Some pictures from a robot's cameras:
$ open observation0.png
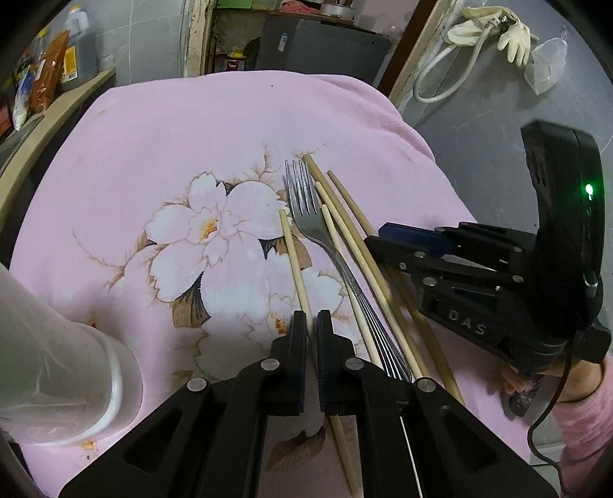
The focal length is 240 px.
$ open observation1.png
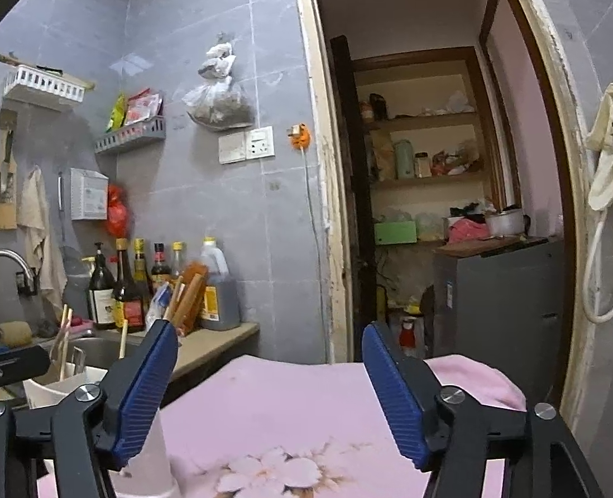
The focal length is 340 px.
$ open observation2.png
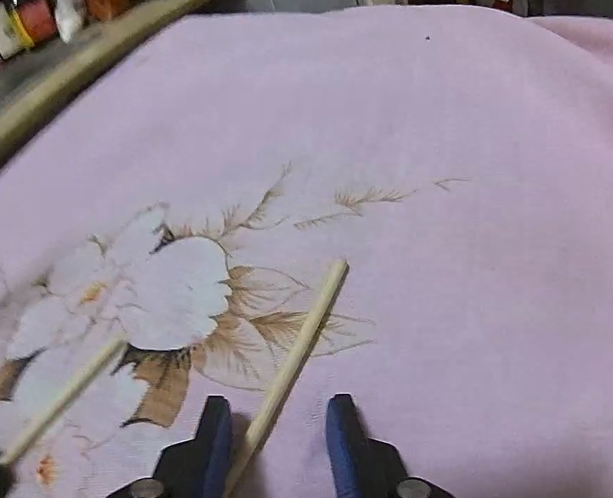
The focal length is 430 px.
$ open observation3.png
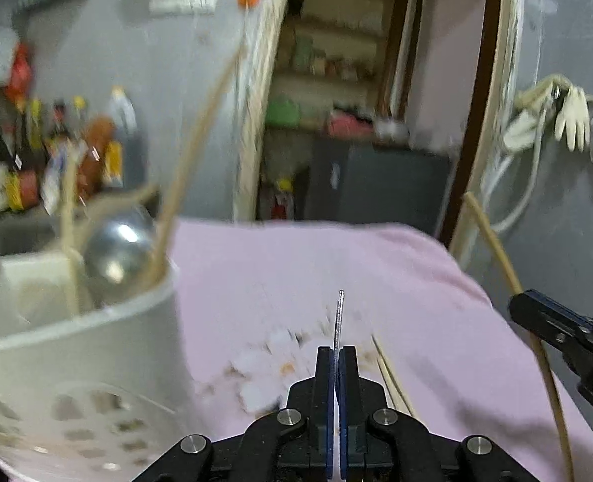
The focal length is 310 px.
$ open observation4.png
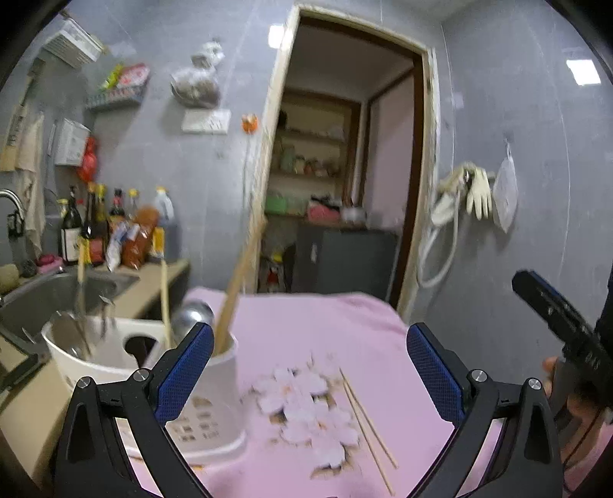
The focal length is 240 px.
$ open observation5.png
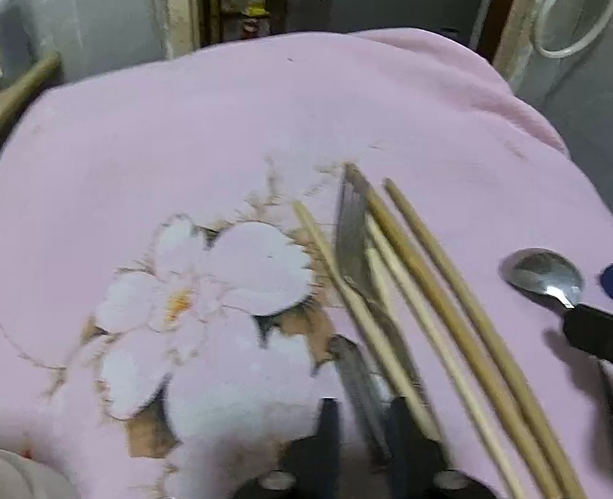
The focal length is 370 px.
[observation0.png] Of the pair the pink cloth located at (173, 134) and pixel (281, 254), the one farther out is the pink cloth located at (173, 134).
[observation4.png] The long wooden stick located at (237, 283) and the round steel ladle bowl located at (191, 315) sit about 5.4 centimeters from each other.
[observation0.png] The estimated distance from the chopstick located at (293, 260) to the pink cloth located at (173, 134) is 17.0 centimeters.
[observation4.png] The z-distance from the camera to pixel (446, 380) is 6.6 centimeters.
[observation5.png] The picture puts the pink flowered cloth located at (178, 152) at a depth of 21.5 centimeters.
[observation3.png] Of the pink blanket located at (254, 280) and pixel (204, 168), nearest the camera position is the pink blanket located at (254, 280).
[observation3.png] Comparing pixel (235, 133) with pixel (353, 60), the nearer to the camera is pixel (235, 133).
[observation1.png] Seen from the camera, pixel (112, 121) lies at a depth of 96.4 centimeters.
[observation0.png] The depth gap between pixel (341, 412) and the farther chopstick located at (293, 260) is 7.9 centimeters.
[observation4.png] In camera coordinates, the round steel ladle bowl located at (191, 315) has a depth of 18.2 centimeters.
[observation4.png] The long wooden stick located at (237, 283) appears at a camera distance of 18.2 centimeters.
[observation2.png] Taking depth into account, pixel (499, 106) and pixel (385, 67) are 7.5 centimeters apart.
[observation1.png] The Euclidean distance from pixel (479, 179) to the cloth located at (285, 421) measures 202.0 centimeters.
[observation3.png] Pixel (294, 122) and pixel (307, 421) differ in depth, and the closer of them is pixel (307, 421).
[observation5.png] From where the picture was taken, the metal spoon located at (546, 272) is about 15.2 centimeters away.
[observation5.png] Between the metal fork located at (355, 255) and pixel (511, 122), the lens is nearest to the metal fork located at (355, 255).
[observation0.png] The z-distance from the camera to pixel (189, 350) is 10.0 centimeters.
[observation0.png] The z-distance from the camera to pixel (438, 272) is 11.0 centimeters.
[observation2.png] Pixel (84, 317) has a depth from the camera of 15.7 centimeters.
